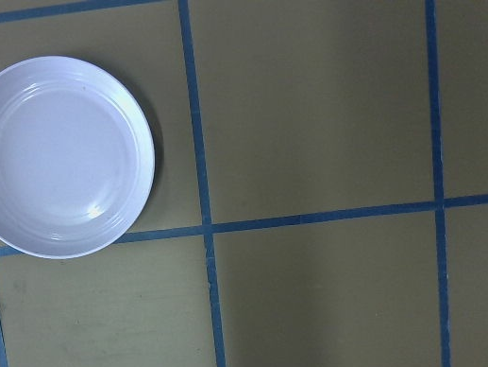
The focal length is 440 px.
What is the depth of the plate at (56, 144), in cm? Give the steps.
Physical size ≈ 20.0 cm
Opposite edges: (56, 56), (56, 257)
Size in pixels = 257 - 56 = 201 px
Distance = focal length * physical size / size in pixels = 440 * 20.0 / 201 = 43.8 cm
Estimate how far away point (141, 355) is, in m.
0.481
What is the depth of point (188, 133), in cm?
45.5
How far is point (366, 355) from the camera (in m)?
0.471
